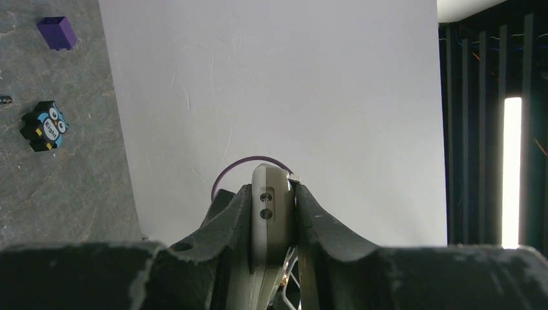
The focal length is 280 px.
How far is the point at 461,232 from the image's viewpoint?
231.2 centimetres

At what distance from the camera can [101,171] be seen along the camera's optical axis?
1.836 ft

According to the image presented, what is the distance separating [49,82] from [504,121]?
7.449 feet

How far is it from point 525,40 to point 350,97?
5.245 feet

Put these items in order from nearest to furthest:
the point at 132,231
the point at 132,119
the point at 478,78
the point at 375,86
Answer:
the point at 132,231, the point at 132,119, the point at 375,86, the point at 478,78

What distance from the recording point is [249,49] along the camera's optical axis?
2.485 feet

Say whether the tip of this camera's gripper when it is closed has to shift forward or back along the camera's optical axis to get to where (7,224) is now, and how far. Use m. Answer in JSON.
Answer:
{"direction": "forward", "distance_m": 0.175}

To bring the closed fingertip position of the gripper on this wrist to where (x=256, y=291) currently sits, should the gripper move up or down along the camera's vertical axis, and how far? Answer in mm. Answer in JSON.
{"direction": "down", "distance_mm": 42}

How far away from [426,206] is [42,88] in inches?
39.08

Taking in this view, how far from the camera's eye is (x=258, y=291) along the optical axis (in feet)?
0.410

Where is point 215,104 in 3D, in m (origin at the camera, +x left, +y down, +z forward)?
(0.172, -0.139, 0.761)

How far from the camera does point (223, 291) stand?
6.3 cm

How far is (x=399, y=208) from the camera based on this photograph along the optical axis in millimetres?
881

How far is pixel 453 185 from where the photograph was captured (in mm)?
2324

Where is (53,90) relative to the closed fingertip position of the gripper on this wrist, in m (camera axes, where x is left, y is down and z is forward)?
(0.355, -0.123, 0.290)

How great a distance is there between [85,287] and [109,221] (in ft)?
2.089

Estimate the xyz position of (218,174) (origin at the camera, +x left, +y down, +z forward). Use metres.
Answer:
(0.167, 0.051, 0.782)

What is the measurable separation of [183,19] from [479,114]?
2151 millimetres

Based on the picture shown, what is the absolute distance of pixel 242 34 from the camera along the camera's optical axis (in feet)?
2.460

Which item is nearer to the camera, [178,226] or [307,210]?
[307,210]

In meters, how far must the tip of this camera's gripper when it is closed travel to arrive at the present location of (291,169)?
0.670

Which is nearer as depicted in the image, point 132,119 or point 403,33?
point 132,119

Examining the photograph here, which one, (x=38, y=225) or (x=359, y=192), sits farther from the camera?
(x=359, y=192)

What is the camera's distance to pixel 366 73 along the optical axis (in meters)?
0.806

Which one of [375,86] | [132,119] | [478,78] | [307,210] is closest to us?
[307,210]

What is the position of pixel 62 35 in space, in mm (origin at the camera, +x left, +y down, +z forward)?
(338, -189, 433)

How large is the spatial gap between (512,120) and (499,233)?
838mm
